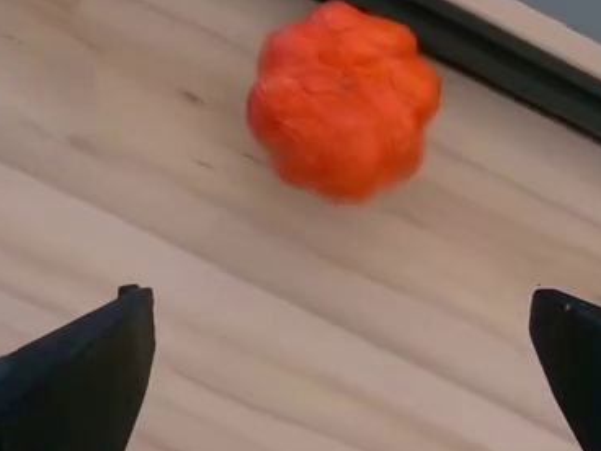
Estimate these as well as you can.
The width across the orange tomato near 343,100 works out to 2.6 in.
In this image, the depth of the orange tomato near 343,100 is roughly 7.6 in.
